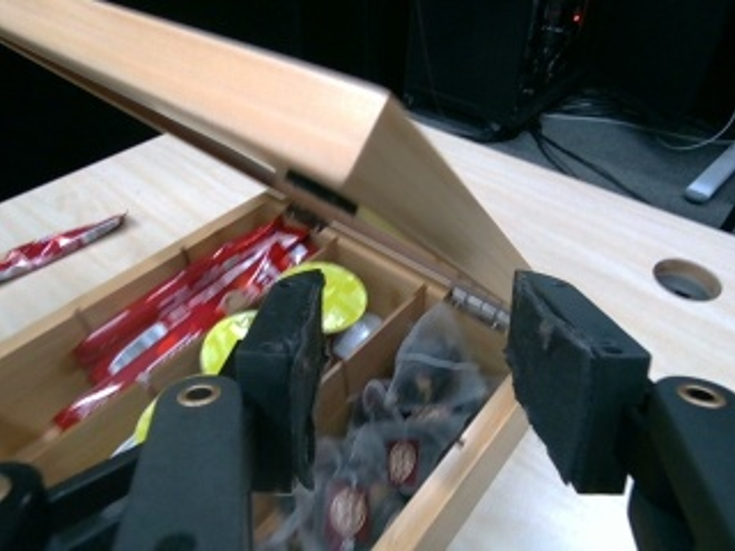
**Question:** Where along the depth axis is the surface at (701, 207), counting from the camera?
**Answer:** 5.1 ft

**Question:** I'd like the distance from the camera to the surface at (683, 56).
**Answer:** 5.0 ft

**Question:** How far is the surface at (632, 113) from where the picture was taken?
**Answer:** 6.5 ft

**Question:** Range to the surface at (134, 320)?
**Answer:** 0.9 ft

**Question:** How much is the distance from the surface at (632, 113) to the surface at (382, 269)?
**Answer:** 6.9 ft

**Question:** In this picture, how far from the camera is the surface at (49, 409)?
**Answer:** 0.9 ft

